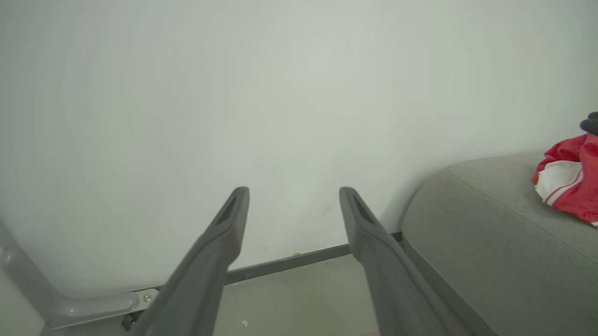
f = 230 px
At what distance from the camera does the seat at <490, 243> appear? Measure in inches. 16.9 in
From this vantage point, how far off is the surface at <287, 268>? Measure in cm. 64.5 cm
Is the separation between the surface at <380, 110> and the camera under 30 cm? no
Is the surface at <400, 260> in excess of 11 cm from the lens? no
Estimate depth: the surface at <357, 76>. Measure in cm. 43.6 cm
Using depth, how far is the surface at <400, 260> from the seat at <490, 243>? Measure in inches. 20.3 in
